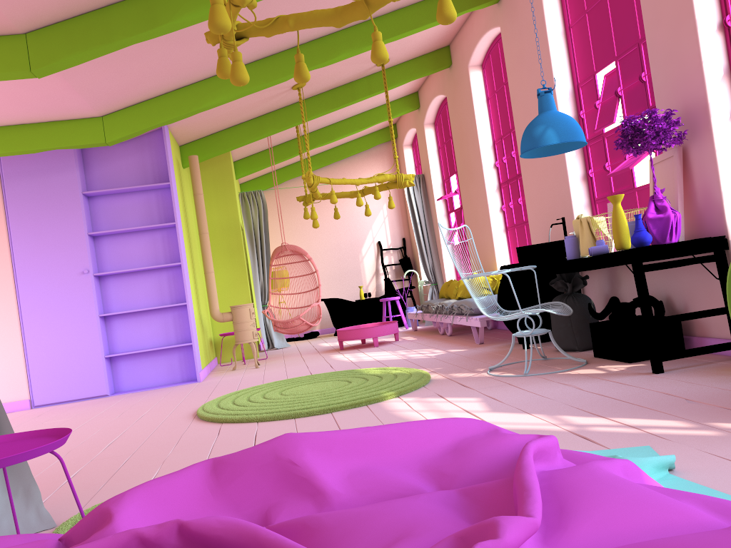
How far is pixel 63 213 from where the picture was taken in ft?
23.4

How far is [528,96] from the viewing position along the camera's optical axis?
684cm

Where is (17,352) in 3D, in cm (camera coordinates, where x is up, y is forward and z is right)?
(-79, 705, -387)

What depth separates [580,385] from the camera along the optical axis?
4.00 metres

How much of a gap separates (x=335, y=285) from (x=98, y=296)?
20.6 ft

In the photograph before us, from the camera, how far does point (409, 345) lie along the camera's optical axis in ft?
26.6

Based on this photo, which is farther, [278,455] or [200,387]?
[200,387]

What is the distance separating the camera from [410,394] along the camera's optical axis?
4529mm

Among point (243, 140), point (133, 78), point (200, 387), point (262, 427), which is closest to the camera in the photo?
point (262, 427)

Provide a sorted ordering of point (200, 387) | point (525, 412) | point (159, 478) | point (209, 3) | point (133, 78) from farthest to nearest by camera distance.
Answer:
1. point (200, 387)
2. point (133, 78)
3. point (209, 3)
4. point (525, 412)
5. point (159, 478)

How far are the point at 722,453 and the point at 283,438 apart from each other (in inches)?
72.3

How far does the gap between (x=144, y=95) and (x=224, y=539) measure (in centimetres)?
623

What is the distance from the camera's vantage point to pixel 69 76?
5.39 meters

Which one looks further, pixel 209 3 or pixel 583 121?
pixel 583 121

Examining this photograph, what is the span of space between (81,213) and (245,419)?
13.3 feet

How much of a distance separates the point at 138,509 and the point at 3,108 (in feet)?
19.2

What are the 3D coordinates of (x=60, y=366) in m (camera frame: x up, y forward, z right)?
(-0.95, 7.08, -3.42)

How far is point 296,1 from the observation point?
18.9 ft

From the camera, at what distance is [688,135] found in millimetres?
4430

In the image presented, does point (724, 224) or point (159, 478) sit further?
point (724, 224)

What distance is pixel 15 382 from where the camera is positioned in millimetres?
7035

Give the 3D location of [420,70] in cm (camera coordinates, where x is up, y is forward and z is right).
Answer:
(302, 909, 79)

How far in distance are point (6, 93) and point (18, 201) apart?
1891 millimetres
